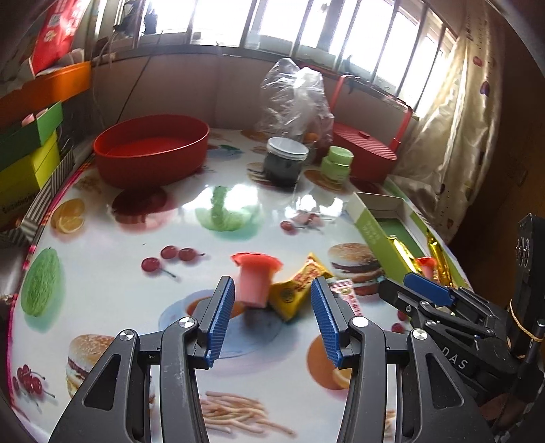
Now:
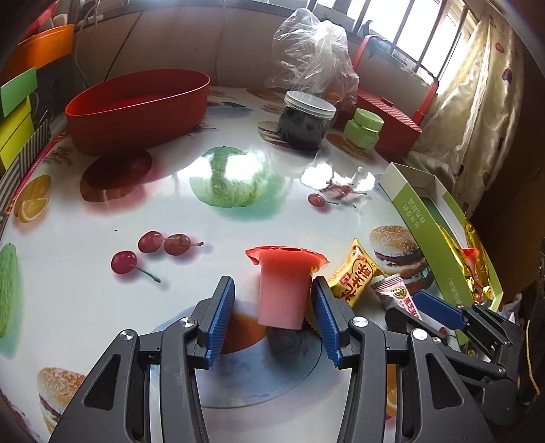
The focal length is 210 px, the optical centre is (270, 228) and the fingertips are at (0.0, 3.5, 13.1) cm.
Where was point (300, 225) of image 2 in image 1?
[273, 243]
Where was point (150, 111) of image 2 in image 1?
[163, 158]
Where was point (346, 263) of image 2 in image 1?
[300, 268]
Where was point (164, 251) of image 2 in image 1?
[178, 258]
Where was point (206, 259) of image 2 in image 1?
[207, 264]
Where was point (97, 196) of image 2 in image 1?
[127, 220]
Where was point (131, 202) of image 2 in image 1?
[153, 226]
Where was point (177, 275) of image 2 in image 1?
[187, 273]
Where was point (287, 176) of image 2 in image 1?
[267, 208]
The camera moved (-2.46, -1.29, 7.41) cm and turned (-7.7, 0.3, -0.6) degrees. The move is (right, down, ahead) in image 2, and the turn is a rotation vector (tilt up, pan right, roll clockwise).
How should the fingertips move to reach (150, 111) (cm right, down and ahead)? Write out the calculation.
In image 1: (163, 158)
Lens distortion: too large to triangulate
Depth by eye ≈ 15.9 cm
Right of the camera ≈ -12.0 cm
Down from the camera ≈ -11.7 cm
From the fingertips = (right, down, depth) - fingertips = (-12.0, -11.7, 15.9) - (0.0, 3.5, 13.1) = (-12.0, -15.2, 2.8) cm
If I closed now, would that point be between the fingertips? no
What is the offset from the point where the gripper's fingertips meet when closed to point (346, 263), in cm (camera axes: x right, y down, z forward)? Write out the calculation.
In image 1: (300, 268)
Lens distortion: small
With the camera's turn undone = (300, 268) rotated by (7.7, -0.3, 0.6) degrees = (298, 240)
Parallax in x = 298 - 346 = -48 px
Pixels from centre = 298 - 270 = 28 px
Depth = (focal length × move right - pixels from centre × move ahead) / parallax = (210 × (-2.46) - 28 × 7.41) / (-48) = (-516.6 - 207.48) / (-48) = -724.08 / (-48) = 15.1 cm
Right of the camera ≈ 5.8 cm
Down from the camera ≈ 2.7 cm
From the fingertips = (right, down, depth) - fingertips = (5.8, 2.7, 15.1) - (0.0, 3.5, 13.1) = (5.8, -0.8, 2.0) cm
If I closed now, would that point be between the fingertips? no
